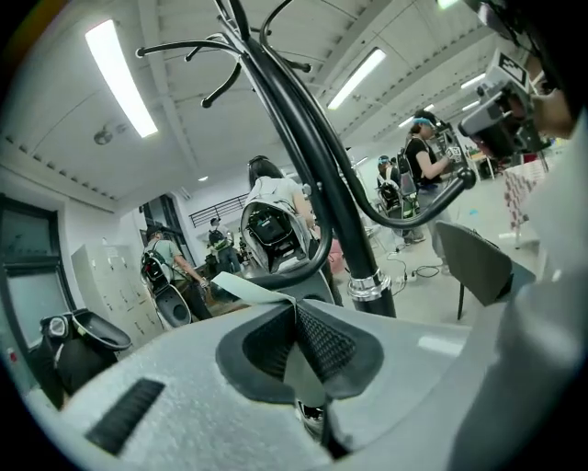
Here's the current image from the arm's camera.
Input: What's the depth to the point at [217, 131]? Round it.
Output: 6 feet
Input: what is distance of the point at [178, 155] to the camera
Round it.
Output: 6 feet
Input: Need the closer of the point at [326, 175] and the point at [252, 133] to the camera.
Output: the point at [326, 175]
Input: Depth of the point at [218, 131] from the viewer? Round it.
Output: 6 feet
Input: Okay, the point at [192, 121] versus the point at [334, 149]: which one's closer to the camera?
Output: the point at [334, 149]
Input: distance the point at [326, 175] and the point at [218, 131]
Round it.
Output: 9 feet
